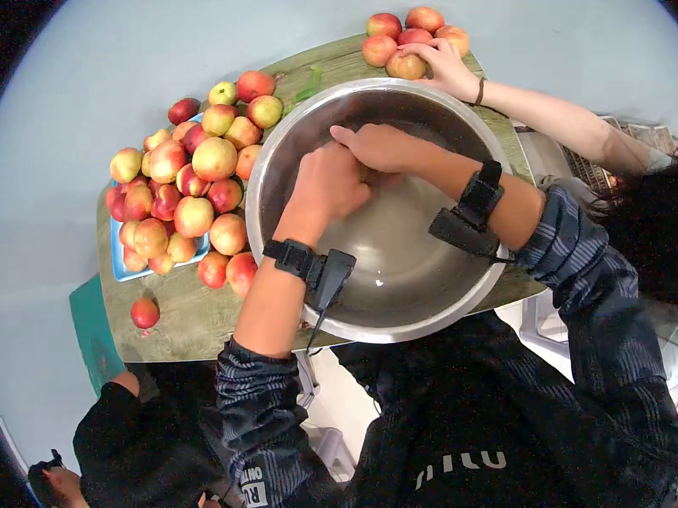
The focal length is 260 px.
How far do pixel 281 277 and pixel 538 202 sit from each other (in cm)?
27.9

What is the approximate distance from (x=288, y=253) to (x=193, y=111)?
0.466 m

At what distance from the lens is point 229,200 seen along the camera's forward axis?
0.420 metres

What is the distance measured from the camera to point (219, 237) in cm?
40.2

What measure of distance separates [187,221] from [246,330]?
8.70 inches

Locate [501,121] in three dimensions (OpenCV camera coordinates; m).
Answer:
(0.275, -0.239, 0.347)

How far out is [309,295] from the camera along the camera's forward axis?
0.299m

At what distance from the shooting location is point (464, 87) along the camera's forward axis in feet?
1.025

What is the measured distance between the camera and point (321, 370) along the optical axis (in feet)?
4.143

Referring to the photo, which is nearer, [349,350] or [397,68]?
[397,68]

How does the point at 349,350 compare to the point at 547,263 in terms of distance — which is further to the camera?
the point at 349,350

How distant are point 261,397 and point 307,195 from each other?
23.1 cm

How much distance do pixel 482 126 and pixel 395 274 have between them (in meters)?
0.239

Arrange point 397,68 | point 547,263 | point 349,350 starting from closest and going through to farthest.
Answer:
point 547,263
point 397,68
point 349,350

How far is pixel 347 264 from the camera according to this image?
0.987ft

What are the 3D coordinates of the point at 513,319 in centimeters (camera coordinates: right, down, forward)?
(83.5, 30.6, 102.0)

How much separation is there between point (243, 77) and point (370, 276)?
44.2 cm

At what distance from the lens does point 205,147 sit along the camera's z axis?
342 millimetres

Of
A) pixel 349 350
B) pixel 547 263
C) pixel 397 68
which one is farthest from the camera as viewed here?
pixel 349 350

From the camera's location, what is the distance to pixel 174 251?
409mm

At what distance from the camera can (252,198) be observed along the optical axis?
336mm

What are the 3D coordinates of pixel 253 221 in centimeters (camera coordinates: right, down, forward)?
(-11.5, -4.4, 33.5)
